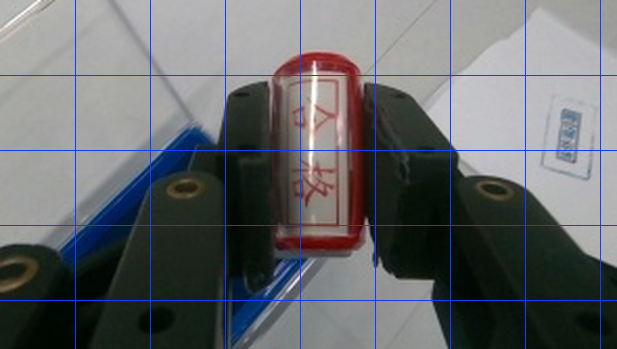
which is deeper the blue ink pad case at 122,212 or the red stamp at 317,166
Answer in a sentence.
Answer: Of the pair the blue ink pad case at 122,212 and the red stamp at 317,166, the one farther out is the blue ink pad case.
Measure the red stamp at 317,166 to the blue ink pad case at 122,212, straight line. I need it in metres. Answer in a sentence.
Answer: A straight line from the red stamp at 317,166 to the blue ink pad case at 122,212 would be 0.127 metres long.
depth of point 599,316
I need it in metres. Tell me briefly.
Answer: Along the camera's viewing axis, point 599,316 is 0.057 metres out.
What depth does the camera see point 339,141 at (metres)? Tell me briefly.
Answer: Point 339,141 sits 0.106 metres from the camera.
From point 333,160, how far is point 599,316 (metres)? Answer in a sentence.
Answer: A straight line from point 333,160 to point 599,316 would be 0.060 metres long.
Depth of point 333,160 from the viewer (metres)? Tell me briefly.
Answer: The distance between the lens and point 333,160 is 0.105 metres.
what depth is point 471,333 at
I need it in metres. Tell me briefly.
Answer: Point 471,333 appears at a camera distance of 0.075 metres.
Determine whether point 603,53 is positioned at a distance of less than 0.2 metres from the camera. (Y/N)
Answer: N
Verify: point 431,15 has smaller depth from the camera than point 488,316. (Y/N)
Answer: N
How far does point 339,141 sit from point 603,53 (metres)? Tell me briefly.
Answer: The 3D distance between point 603,53 and point 339,141 comes to 0.225 metres.
